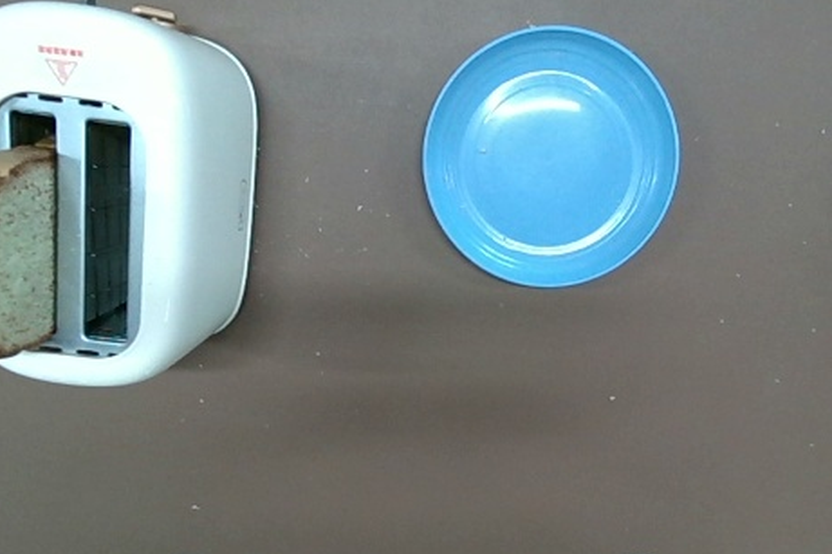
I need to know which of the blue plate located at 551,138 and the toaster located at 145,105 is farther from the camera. The blue plate
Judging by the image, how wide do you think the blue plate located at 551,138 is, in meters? 0.196 meters
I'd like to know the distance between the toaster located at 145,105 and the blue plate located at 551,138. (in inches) 11.7 inches
